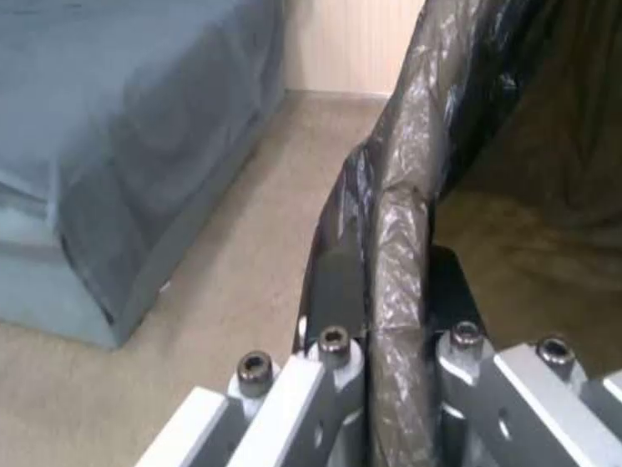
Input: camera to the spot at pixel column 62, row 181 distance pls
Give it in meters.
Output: Roughly 0.528 m
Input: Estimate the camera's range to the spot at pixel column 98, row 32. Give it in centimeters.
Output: Roughly 78.0 cm
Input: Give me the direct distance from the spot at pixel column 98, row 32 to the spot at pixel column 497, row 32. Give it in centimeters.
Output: Roughly 82.1 cm
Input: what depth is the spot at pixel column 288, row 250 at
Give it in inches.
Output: Roughly 32.6 in
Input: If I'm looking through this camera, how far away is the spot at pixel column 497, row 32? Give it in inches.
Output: Roughly 5.1 in
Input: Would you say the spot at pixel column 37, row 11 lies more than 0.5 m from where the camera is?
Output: Yep
